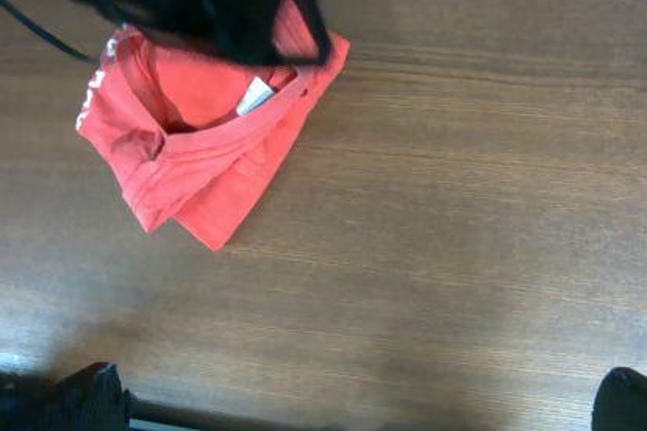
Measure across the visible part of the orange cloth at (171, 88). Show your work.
Real size ≈ 18.3 cm
Edges: (106, 47), (283, 159)
Apparent size = √((283 − 106)² + (159 − 47)²) = 209 px
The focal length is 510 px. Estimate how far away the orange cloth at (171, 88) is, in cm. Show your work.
Distance from the camera = focal length × real size ÷ apparent size = 510 × 18.3 ÷ 209 = 44.7 cm
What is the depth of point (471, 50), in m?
0.457
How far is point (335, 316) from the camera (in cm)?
44.2
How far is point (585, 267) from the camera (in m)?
0.414
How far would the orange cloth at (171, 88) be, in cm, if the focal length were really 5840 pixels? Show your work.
Distance from the camera = focal length × real size ÷ apparent size = 5840 × 18.3 ÷ 209 = 511.3 cm
